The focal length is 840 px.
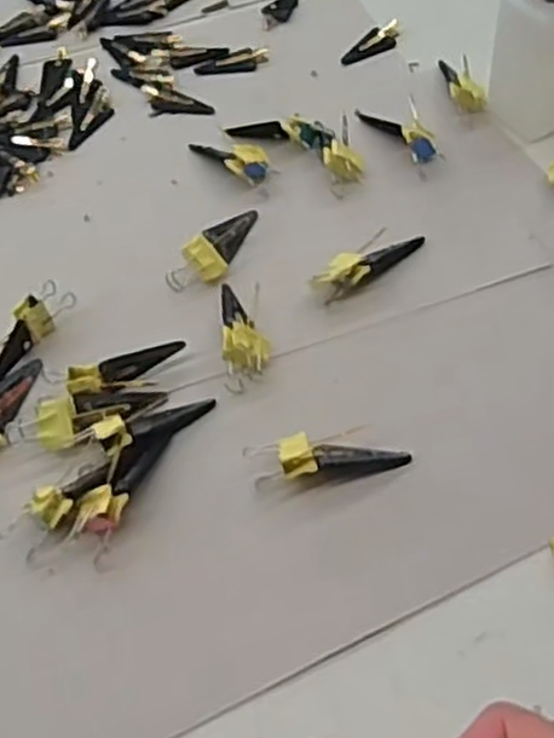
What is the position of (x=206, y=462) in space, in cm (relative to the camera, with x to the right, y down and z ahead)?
(-3.8, 4.9, 46.6)

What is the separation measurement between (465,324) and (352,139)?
7.05 inches

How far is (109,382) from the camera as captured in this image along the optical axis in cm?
49.3

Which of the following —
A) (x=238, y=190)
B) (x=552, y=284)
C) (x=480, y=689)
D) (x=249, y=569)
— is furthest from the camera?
(x=238, y=190)

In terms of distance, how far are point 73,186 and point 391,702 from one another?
0.408 meters

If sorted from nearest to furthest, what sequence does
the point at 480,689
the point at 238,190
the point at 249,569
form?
the point at 480,689 < the point at 249,569 < the point at 238,190

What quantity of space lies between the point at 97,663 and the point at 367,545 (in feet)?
0.453

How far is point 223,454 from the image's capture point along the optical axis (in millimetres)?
467

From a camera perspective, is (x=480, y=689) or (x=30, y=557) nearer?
(x=480, y=689)

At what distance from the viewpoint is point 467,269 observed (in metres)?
0.525

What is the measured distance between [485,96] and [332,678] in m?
0.409

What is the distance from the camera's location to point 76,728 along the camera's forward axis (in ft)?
1.335

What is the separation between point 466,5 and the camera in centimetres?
67.7

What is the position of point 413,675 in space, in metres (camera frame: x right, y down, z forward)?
(0.061, 0.134, 0.396)

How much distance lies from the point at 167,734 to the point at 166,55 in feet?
1.667

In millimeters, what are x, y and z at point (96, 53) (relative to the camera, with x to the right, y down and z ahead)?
(-153, -266, 688)

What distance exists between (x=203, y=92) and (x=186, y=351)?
10.02 inches

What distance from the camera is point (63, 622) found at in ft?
1.425

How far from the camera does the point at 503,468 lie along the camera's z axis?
0.445m

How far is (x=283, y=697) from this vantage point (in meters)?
0.400

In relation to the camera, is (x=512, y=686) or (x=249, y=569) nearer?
(x=512, y=686)

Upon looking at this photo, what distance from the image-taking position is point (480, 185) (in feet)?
1.852

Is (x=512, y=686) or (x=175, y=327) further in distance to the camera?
(x=175, y=327)
